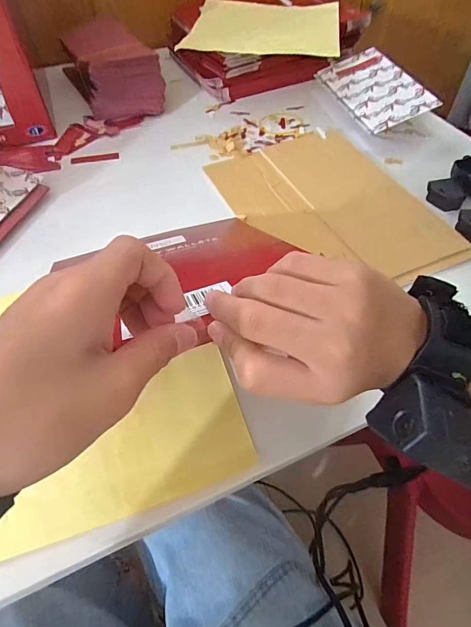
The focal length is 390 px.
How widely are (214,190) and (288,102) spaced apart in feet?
0.783

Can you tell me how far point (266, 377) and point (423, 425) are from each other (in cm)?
6.7

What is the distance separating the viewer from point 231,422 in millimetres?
283

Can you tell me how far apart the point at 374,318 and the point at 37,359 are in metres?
0.137

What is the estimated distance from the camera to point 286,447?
27.6 centimetres

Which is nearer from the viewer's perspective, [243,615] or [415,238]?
[243,615]

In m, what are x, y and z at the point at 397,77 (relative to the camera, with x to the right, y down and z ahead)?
(0.217, -0.317, 0.515)

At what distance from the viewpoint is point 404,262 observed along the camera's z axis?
1.242 ft

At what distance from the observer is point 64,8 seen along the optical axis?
616 millimetres

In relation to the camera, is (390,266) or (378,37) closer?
(390,266)

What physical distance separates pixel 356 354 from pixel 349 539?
0.722 meters

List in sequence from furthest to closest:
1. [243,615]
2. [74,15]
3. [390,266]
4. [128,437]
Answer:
[74,15] → [390,266] → [243,615] → [128,437]

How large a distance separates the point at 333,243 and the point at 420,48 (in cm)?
91.5

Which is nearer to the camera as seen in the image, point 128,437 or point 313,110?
point 128,437

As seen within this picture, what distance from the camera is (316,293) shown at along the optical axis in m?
0.175

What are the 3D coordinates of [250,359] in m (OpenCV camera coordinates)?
(0.007, 0.020, 0.170)

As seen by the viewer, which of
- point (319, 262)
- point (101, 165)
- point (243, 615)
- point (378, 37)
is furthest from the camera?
point (378, 37)

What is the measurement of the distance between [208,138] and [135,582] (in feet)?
1.758

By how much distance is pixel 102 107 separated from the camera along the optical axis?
535mm

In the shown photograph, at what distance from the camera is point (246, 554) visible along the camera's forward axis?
1.113 feet

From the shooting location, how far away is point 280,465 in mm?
270

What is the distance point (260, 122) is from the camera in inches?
21.43

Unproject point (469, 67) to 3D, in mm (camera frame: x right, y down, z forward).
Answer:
(692, -727, 1138)
